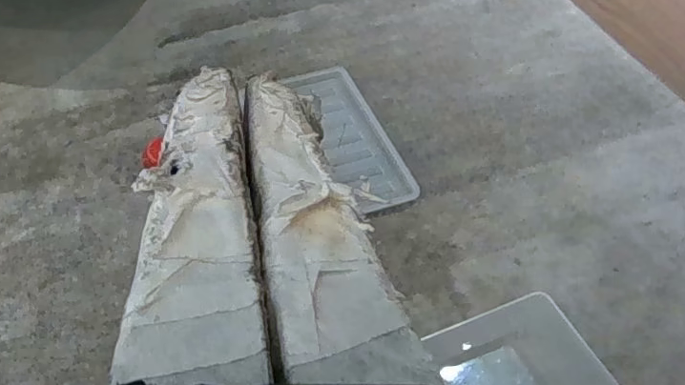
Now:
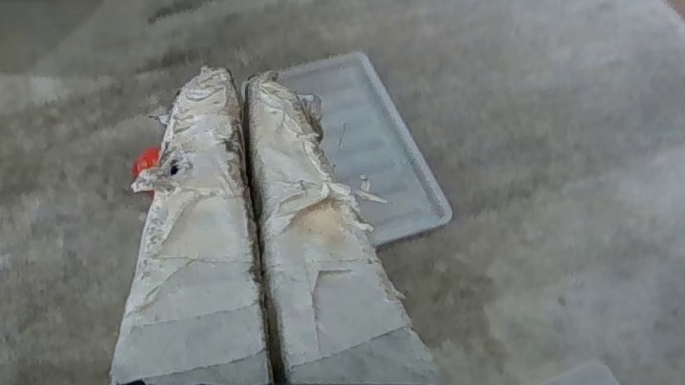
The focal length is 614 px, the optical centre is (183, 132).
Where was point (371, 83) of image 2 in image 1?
[350, 92]
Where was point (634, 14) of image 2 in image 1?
[576, 39]
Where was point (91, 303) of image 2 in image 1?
[103, 266]
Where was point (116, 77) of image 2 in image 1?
[130, 89]
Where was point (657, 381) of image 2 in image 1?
[602, 325]
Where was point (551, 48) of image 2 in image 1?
[505, 65]
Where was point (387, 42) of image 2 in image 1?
[364, 61]
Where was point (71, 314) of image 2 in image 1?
[85, 275]
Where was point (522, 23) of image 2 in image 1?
[480, 46]
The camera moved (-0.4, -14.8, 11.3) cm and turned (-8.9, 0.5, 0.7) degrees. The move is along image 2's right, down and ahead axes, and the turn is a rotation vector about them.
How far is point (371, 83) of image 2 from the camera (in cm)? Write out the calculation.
In image 1: (350, 92)
Lens distortion: small
With the camera's turn undone = (350, 92) rotated by (8.9, -0.5, -0.7) degrees = (347, -7)
Parallax in y = -7 - 83 = -90 px
Pixels from centre = -7 - 132 = -139 px
Depth = (focal length × move down - pixels from centre × move ahead) / parallax = (614 × (-14.8) - (-139) × 11.3) / (-90) = (-9087.2 - (-1570.7)) / (-90) = -7516.5 / (-90) = 83.5 cm
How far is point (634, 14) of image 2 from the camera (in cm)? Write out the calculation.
In image 1: (576, 39)
Lens distortion: too large to triangulate
Depth ≈ 86.1 cm
